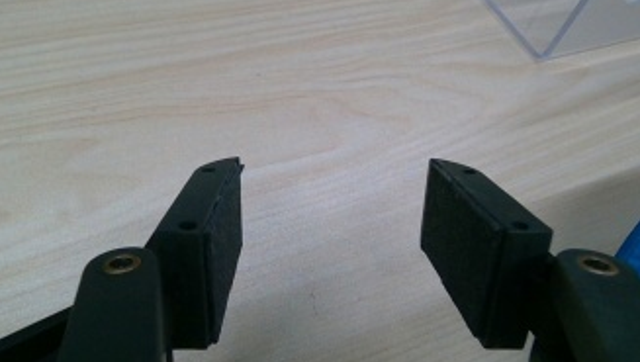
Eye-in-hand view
hey which is further back, point (x=425, y=271) or point (x=329, y=0)
Answer in a sentence. Answer: My answer is point (x=329, y=0).
Say which is more distant from the camera: point (x=402, y=67) or point (x=509, y=177). Answer in a sentence. Answer: Point (x=402, y=67) is the more distant one.
Which is closer to the camera if you compare point (x=94, y=226) and point (x=639, y=0)? Tell me briefly. Answer: Point (x=94, y=226), by the look of it.
Straight-line distance, point (x=425, y=271) to point (x=639, y=0)? Tell me briefly. Answer: 5.9 inches or so.
